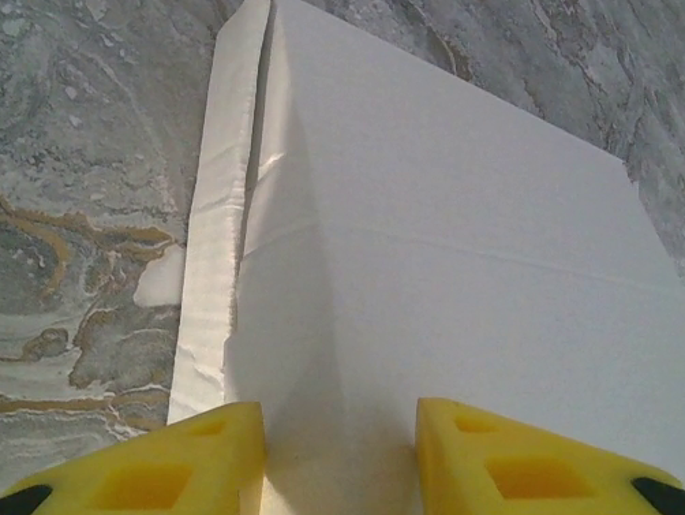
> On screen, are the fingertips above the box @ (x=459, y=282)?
No.
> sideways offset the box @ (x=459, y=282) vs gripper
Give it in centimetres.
Close to 2.9 cm to the right.
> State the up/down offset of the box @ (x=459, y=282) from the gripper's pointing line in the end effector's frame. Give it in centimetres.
About 0.6 cm up.
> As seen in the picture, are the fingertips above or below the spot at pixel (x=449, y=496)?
In the picture, the fingertips are above the spot at pixel (x=449, y=496).
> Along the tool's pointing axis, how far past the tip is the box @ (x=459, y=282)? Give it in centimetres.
3.9 cm from the fingertips.
